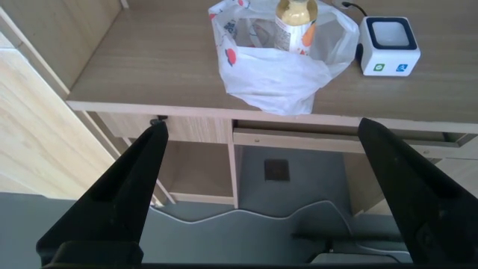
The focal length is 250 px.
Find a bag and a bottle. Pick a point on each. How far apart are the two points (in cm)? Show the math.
Bag: pixel (274, 78), depth ≈ 40.6 cm
Bottle: pixel (296, 11), depth ≈ 39.1 cm
Gap across the image ≈ 10.7 cm
Depth gap = 40.6 − 39.1 = 1.5 cm
Distance = √(gap across the image² + depth gap²) = √(10.7² + 1.5²) = 10.8 cm
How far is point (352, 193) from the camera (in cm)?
107.7
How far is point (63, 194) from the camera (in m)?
0.98
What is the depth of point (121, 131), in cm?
57.9
